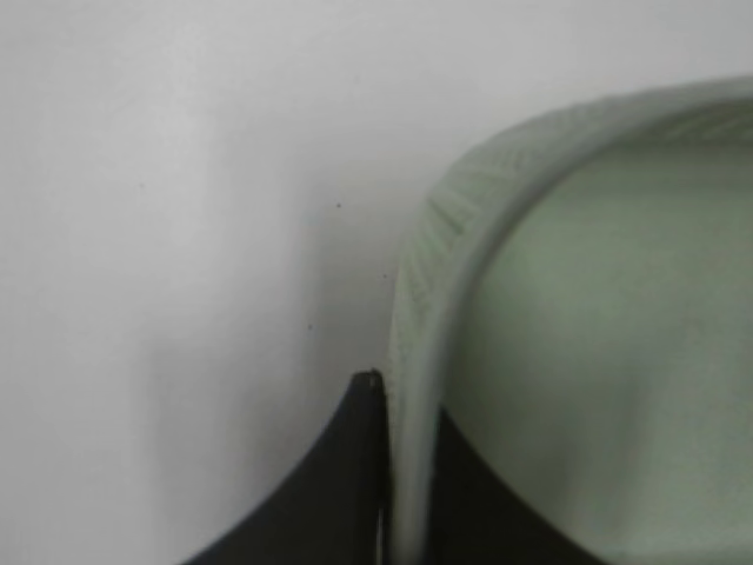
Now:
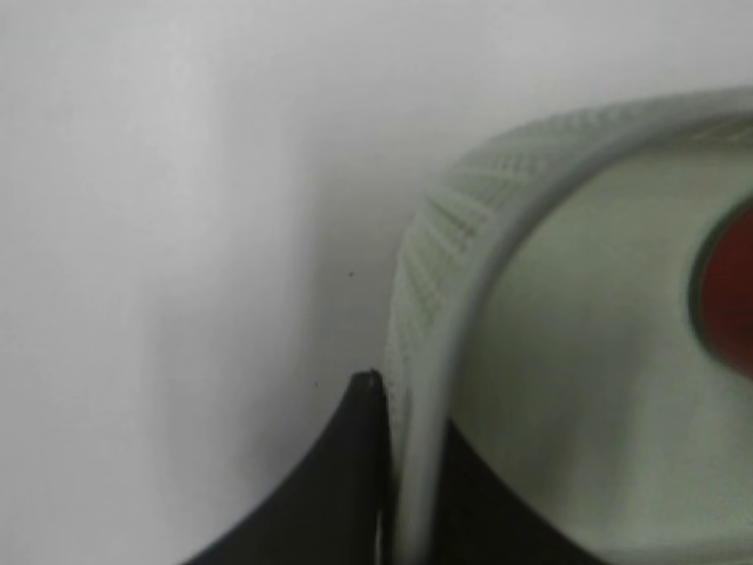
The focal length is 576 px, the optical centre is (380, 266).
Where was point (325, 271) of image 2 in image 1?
[325, 193]
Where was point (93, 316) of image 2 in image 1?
[76, 250]
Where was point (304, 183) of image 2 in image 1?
[297, 94]
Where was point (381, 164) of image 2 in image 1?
[380, 70]
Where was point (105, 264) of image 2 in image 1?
[87, 191]
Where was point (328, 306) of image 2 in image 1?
[331, 233]
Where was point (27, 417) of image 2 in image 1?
[9, 367]
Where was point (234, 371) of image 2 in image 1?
[233, 309]
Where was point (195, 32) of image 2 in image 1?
out of view
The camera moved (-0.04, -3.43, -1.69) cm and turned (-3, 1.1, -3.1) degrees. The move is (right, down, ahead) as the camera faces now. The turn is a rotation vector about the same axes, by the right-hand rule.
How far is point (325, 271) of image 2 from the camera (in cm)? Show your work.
Same point in image 1: (325, 193)
Lens distortion: small
Corrected for the turn = (325, 193) rotated by (3, -1.1, 3.1) degrees = (318, 159)
Parallax in y = 159 - 271 = -112 px
Pixels from centre = 159 - 266 = -107 px
Depth = (focal length × move down - pixels from centre × move ahead) / parallax = (576 × (-3.43) - (-107) × (-1.69)) / (-112) = (-1975.68 - 180.83) / (-112) = -2156.51 / (-112) = 19.3 cm
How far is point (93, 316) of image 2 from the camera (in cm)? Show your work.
Same point in image 1: (76, 250)
Lens distortion: small
Corrected for the turn = (76, 250) rotated by (3, -1.1, 3.1) degrees = (63, 202)
Parallax in y = 202 - 316 = -114 px
Pixels from centre = 202 - 266 = -64 px
Depth = (focal length × move down - pixels from centre × move ahead) / parallax = (576 × (-3.43) - (-64) × (-1.69)) / (-114) = (-1975.68 - 108.16) / (-114) = -2083.84 / (-114) = 18.3 cm
